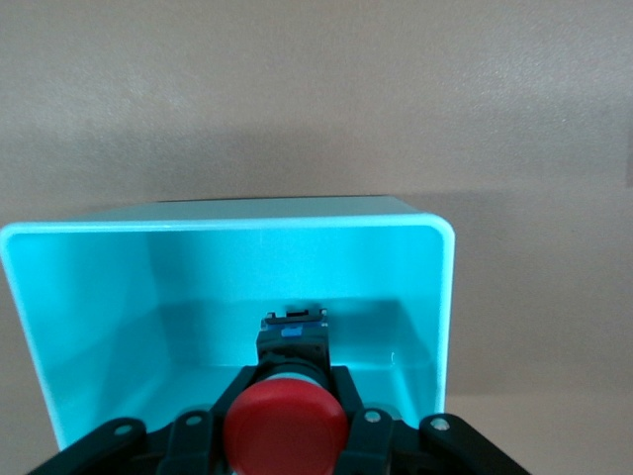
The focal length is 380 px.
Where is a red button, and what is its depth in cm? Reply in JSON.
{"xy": [287, 426], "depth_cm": 11.4}
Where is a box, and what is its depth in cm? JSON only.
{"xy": [143, 301], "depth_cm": 19.5}
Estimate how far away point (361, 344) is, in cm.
20.6
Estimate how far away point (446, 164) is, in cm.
17.5
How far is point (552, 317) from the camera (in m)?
0.193
